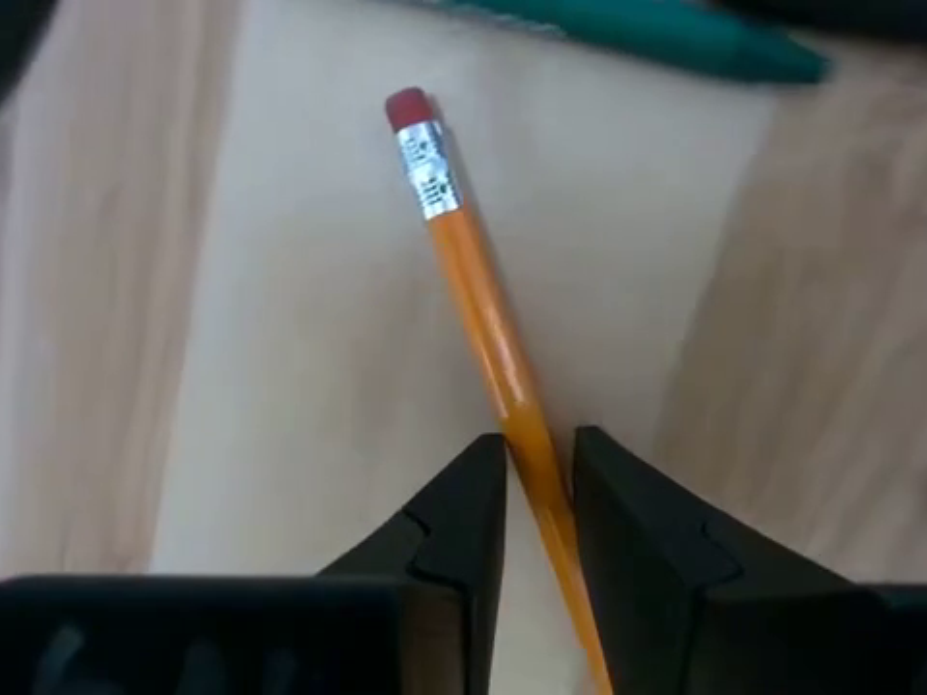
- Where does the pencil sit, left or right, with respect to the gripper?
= left
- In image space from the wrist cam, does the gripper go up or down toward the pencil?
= up
